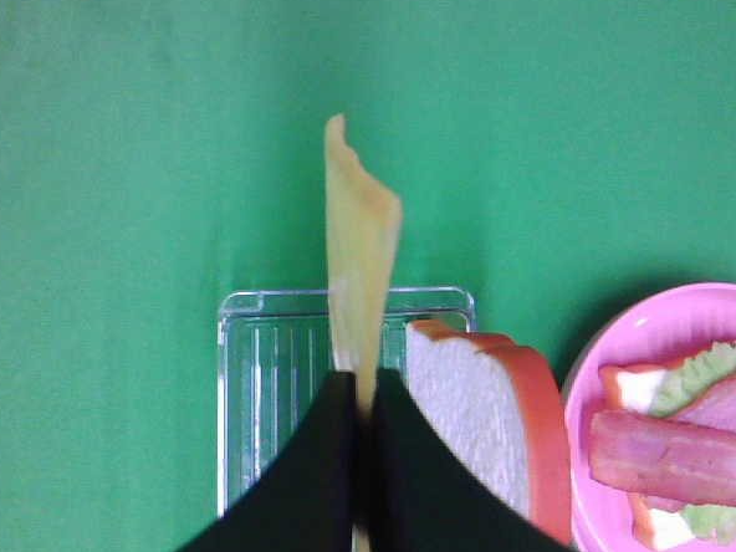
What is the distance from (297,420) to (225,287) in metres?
0.09

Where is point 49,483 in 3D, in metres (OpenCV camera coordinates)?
(-0.172, 0.112, 0.336)

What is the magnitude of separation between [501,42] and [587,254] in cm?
14.6

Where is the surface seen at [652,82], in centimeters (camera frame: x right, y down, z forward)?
(18.8, -12.9, 41.0)

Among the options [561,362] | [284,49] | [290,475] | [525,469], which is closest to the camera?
[290,475]

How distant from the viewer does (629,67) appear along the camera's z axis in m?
0.41

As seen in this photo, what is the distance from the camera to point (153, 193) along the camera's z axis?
1.149 feet

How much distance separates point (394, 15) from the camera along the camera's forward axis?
0.38 metres

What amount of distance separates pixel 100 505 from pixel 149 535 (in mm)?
32

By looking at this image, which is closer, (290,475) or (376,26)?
(290,475)

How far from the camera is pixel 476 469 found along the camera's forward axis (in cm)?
27.7

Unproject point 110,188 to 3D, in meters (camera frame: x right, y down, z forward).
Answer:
(-0.147, -0.050, 0.346)

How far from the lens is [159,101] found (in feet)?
1.16

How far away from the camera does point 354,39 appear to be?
0.38 meters

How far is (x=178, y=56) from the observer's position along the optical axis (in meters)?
0.35

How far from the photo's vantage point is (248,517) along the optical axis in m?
0.07

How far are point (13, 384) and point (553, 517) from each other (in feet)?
0.92

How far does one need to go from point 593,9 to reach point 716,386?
0.25 meters

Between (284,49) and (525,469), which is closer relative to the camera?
(525,469)

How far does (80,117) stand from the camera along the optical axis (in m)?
0.34

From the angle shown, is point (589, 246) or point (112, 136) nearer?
point (112, 136)

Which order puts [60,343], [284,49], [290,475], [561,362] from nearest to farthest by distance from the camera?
[290,475] < [60,343] < [284,49] < [561,362]

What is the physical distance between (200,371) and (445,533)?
0.30 m
